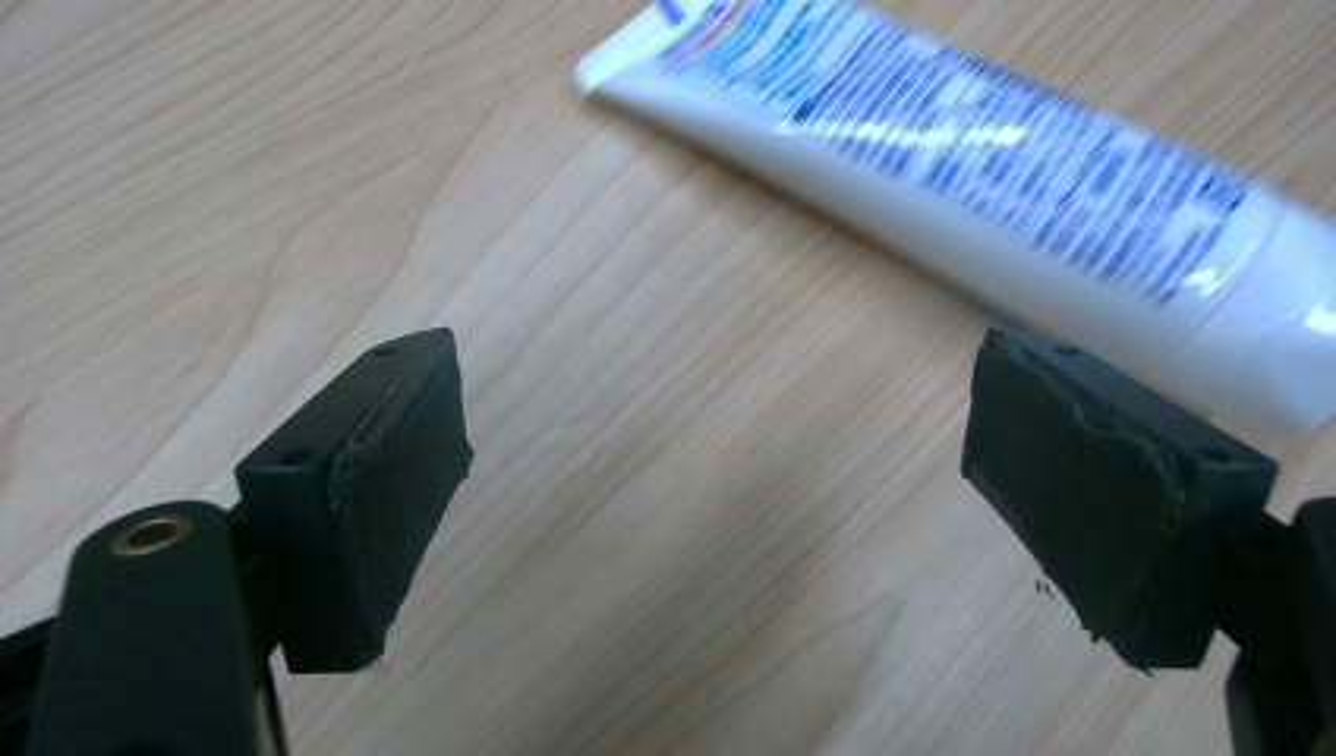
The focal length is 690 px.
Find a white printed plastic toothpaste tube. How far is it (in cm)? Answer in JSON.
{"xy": [1101, 234], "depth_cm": 13.3}
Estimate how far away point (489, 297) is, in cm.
14.1
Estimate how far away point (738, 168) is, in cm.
15.5
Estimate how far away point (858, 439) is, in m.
0.137
